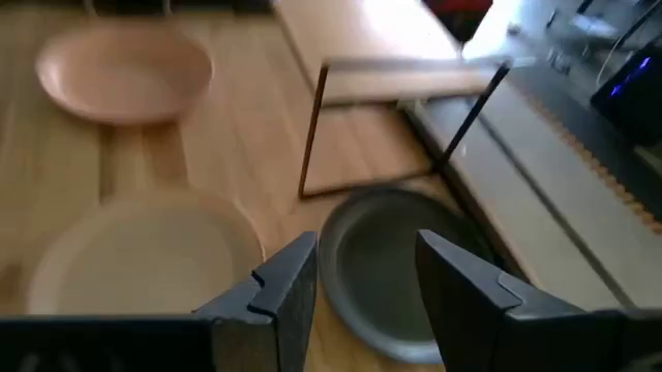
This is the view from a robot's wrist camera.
If I want the fingers aimed exactly at the dark grey plate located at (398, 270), how do I shift them without going forward (mm)? Number only. Positive means right and down. Answer: 57, 160
How far forward of the tool tip is the dark grey plate, along the tool axis (mm)? Number only. Answer: 218
